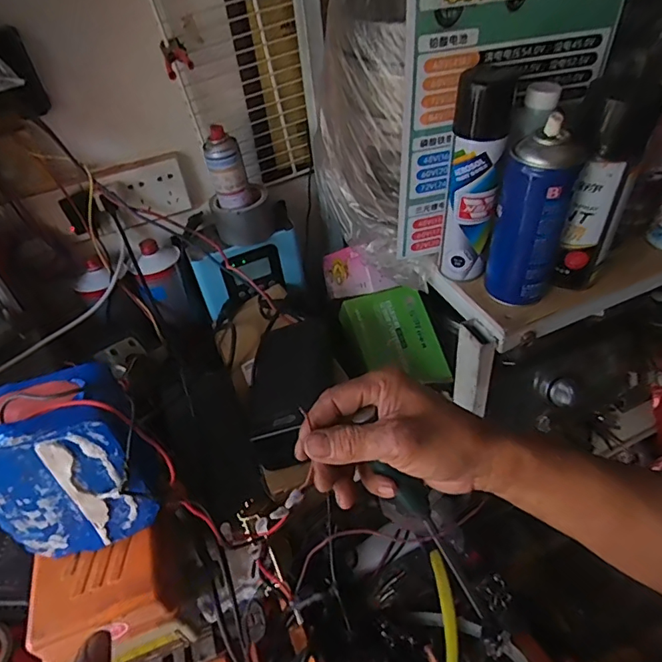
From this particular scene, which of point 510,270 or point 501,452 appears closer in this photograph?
point 501,452

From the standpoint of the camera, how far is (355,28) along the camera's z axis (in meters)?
0.482

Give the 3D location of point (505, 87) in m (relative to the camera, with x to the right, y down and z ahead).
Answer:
(0.154, -0.215, 0.428)

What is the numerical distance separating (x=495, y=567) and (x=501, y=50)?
1153 mm

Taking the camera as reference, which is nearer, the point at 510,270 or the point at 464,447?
the point at 464,447

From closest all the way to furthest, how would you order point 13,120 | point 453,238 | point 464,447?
point 464,447
point 453,238
point 13,120

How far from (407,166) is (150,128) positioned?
42.8 centimetres

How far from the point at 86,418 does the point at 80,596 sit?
0.169m

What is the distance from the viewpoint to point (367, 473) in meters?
0.377

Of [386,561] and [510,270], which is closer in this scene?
[510,270]

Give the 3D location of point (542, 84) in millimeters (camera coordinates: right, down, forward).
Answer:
(197, -230, 452)

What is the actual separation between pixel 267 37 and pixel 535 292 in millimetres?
563

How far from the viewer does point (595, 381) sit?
77.2cm

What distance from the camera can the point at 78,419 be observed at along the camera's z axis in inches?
13.83

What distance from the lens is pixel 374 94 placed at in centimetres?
50.2

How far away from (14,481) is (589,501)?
41.7 cm

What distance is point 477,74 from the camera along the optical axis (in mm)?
429

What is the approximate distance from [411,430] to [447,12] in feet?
1.149

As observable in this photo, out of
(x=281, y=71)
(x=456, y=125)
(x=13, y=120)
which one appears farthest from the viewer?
(x=281, y=71)

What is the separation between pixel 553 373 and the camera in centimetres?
78.8

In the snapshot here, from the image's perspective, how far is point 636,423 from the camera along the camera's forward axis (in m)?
0.861

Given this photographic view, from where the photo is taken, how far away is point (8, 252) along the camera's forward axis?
0.713m

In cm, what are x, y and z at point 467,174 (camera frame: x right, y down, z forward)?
(13.1, -15.1, 46.7)
